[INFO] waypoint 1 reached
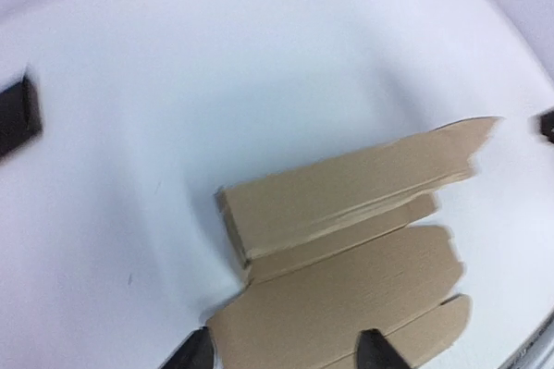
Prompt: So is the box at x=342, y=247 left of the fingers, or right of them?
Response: right

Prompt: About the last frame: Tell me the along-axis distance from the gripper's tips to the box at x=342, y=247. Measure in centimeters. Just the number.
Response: 18.3

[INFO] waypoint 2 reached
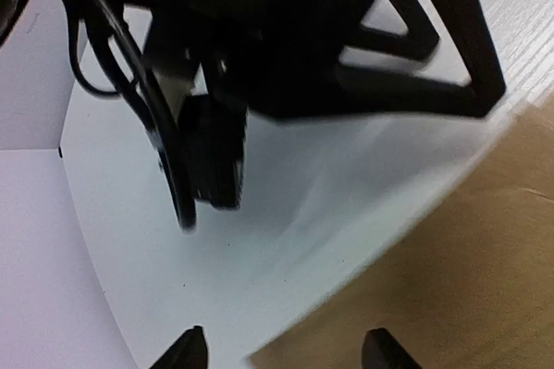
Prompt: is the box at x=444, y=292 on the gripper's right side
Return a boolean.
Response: True

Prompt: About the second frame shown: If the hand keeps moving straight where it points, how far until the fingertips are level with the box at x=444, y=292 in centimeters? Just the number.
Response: 4.2

